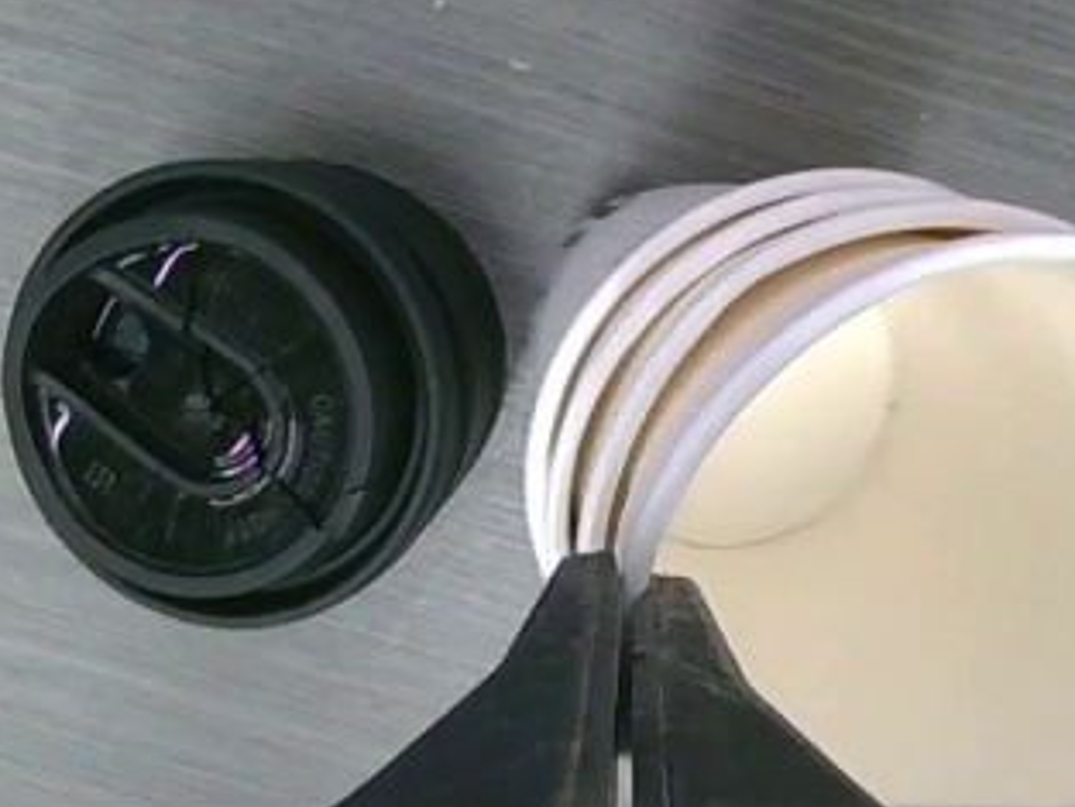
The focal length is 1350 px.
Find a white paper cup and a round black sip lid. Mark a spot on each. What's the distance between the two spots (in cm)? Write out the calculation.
White paper cup: pixel (1052, 602), depth ≈ 18.8 cm
Round black sip lid: pixel (252, 345), depth ≈ 24.0 cm
Gap across the image ≈ 13.3 cm
Depth gap = 24.0 − 18.8 = 5.2 cm
Total distance = √(gap across the image² + depth gap²) = √(13.3² + 5.2²) = 14.3 cm
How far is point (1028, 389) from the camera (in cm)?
19.7
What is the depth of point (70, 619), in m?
0.332
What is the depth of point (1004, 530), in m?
0.203
